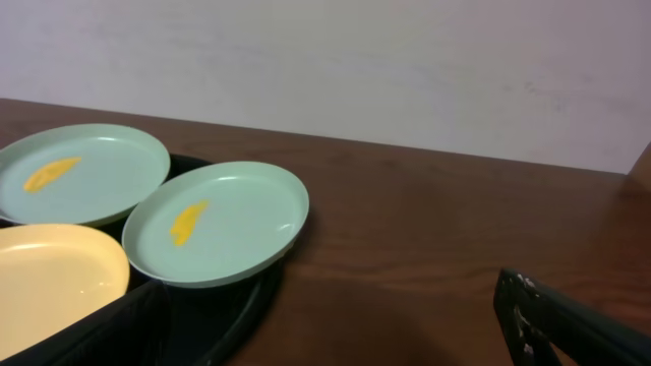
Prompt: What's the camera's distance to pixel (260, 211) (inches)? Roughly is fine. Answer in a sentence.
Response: In this image, the depth of pixel (260, 211) is roughly 14 in.

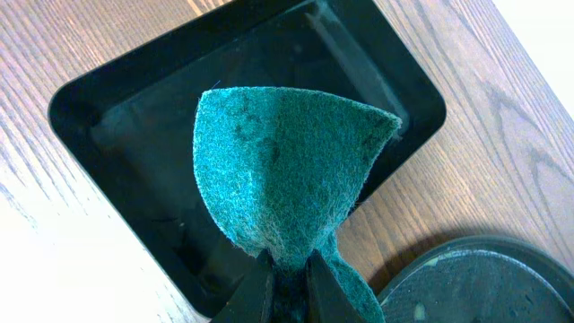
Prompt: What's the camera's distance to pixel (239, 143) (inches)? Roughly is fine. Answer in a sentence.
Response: In this image, the depth of pixel (239, 143) is roughly 3 in.

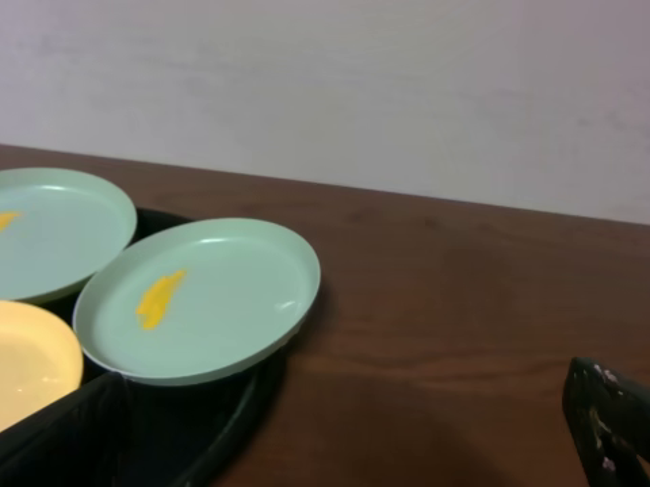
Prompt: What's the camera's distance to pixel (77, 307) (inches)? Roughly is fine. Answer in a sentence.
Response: In this image, the depth of pixel (77, 307) is roughly 12 in.

